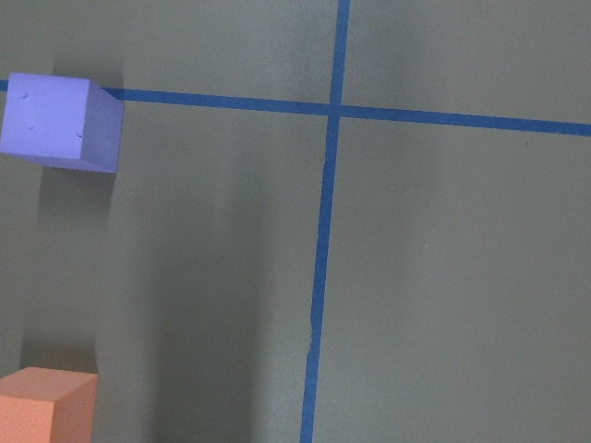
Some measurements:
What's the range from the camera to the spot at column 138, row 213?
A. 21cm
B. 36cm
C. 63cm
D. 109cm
B
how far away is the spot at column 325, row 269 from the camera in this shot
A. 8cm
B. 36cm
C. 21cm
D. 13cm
B
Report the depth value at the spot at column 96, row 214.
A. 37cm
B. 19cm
A
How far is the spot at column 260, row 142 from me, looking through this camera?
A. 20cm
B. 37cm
B
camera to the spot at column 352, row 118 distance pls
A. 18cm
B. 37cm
B
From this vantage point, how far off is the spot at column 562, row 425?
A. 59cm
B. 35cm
B
